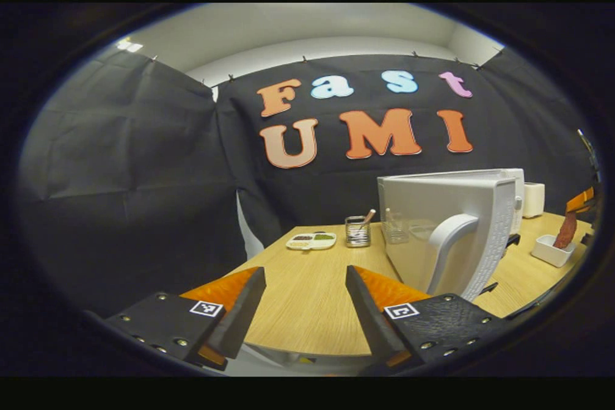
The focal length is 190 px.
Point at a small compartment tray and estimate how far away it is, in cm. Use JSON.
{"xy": [311, 240], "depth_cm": 68.8}
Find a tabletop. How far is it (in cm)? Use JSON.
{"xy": [308, 294], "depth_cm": 34.7}
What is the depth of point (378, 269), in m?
0.407
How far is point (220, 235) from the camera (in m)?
1.017
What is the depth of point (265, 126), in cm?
112.4
